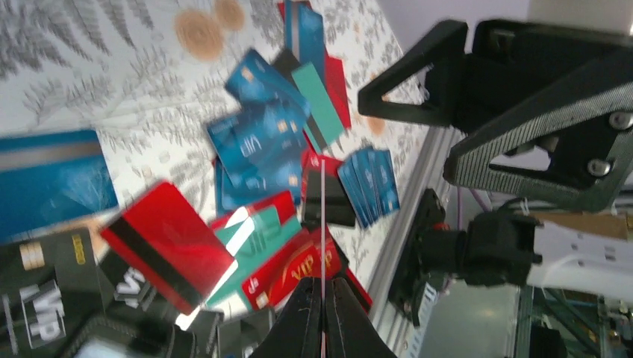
Input: Toward the propped-up red card @ (x=159, y=235): must the red VIP card @ (x=280, y=201) shift left or right in the frame?
A) left B) right
Output: A) left
Input: Which direction, right or left, would a robot push the blue card @ (x=345, y=169) to get it to the propped-up red card @ (x=159, y=235)?
A) left B) right
Output: A) left
Input: Compared to the blue card @ (x=345, y=169), which way vertically is the propped-up red card @ (x=159, y=235) in the image, down or up?
A) down B) up
Output: A) down
Input: If the robot picked up the propped-up red card @ (x=159, y=235) and set it down at the blue card @ (x=345, y=169), would the object move farther from the camera or closer to the camera?
A) closer B) farther
Output: B) farther
